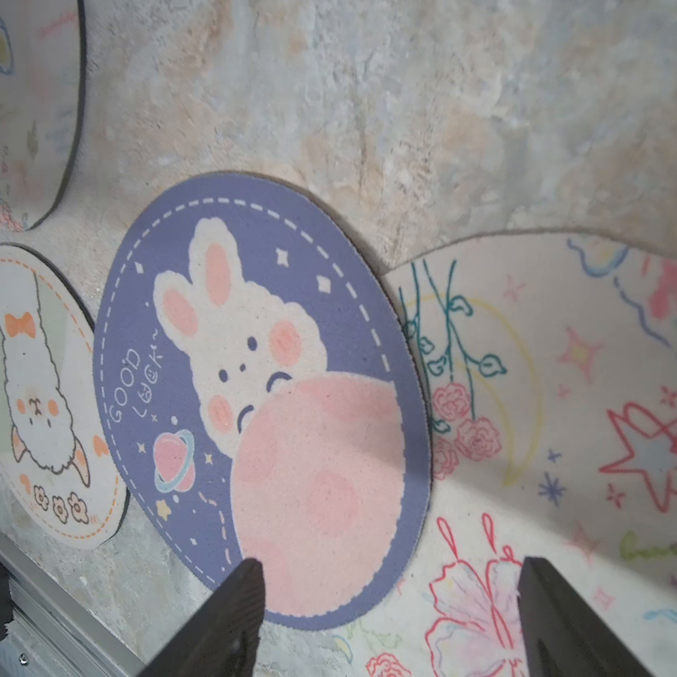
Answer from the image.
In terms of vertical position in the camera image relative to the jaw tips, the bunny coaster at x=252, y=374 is further up.
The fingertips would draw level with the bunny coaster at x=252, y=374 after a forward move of 7.1 centimetres.
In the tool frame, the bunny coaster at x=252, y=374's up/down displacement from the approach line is 1.2 centimetres up.
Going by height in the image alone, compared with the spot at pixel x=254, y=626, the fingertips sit higher.
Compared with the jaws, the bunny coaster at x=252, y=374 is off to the left.
